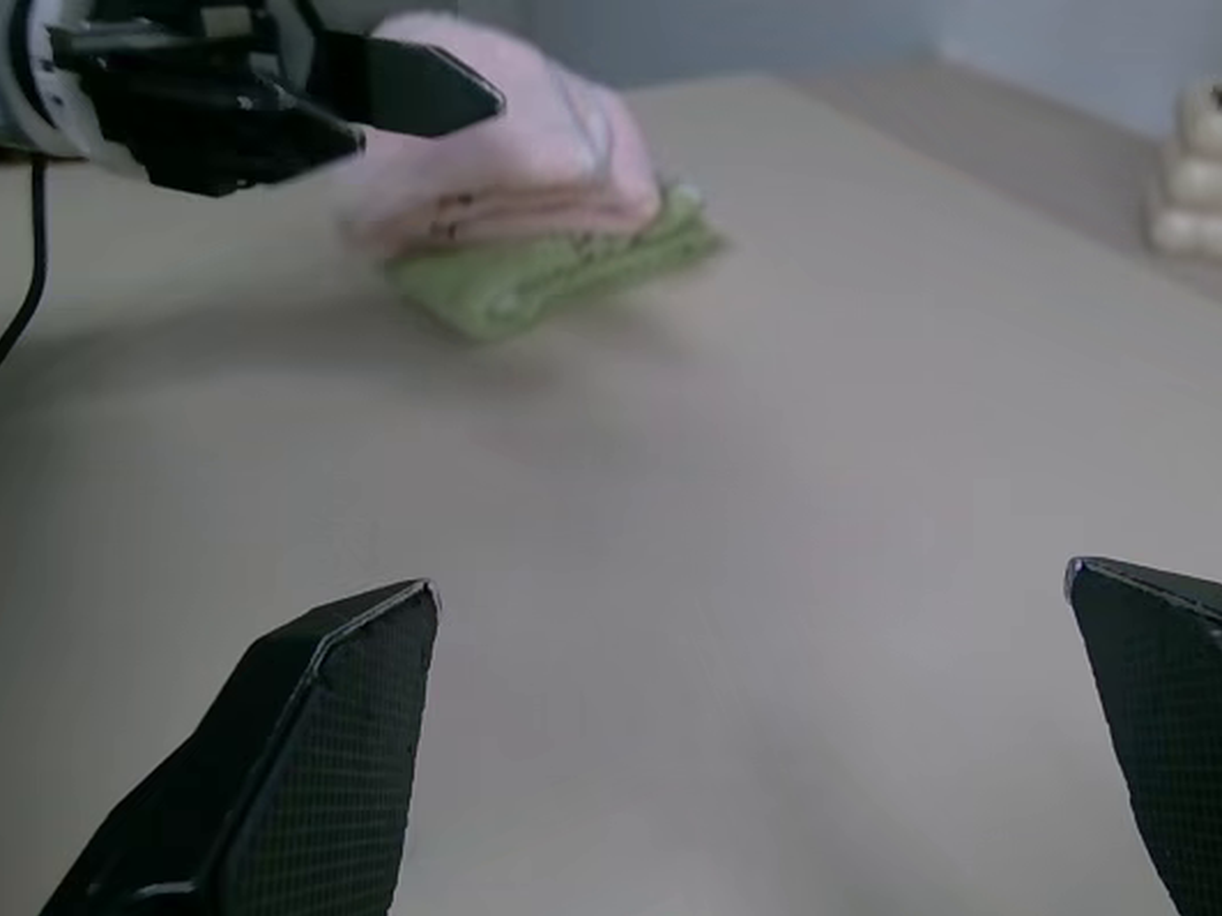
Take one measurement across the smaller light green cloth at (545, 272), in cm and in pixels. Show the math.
Real size ≈ 16.2 cm
Opposite edges: (420, 306), (711, 228)
Size in pixels = sqrt((711 - 420)^2 + (306 - 228)^2) = 301 px
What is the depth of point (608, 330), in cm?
44.6
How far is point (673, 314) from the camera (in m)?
0.459
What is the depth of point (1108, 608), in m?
0.094
